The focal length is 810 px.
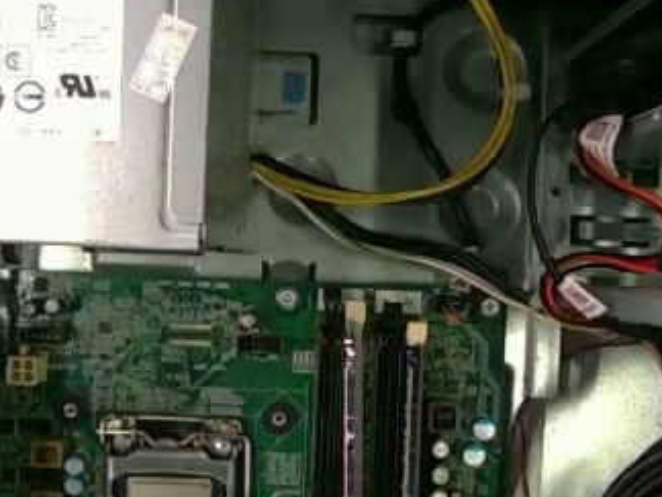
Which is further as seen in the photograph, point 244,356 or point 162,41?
point 244,356

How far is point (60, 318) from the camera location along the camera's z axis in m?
0.288

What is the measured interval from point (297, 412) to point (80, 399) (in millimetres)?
78

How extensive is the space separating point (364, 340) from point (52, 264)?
0.116 m

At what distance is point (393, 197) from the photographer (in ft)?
0.872

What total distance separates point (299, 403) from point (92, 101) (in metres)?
0.168

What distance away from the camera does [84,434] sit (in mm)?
287

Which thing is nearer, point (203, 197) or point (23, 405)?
point (203, 197)

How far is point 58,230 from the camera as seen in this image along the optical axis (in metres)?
0.147

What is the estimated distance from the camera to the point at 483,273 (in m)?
0.287

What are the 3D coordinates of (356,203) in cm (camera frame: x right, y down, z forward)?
(0.8, -1.5, 26.9)

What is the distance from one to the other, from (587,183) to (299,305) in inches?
4.50

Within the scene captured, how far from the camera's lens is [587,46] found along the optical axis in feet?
0.914

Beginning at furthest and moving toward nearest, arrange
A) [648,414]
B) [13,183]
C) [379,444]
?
[648,414] → [379,444] → [13,183]

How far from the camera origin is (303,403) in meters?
0.290

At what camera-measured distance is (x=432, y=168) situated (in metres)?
0.303

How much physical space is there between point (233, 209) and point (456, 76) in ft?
0.422

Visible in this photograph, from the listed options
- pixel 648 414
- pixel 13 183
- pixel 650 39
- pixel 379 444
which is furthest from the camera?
pixel 648 414

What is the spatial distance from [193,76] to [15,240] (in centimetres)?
4.4

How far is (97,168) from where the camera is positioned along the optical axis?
14.8 centimetres

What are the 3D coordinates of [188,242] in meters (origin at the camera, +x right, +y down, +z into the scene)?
(-0.026, -0.001, 0.148)

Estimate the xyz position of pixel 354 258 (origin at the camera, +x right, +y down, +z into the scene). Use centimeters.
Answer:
(0.8, 0.4, 29.9)
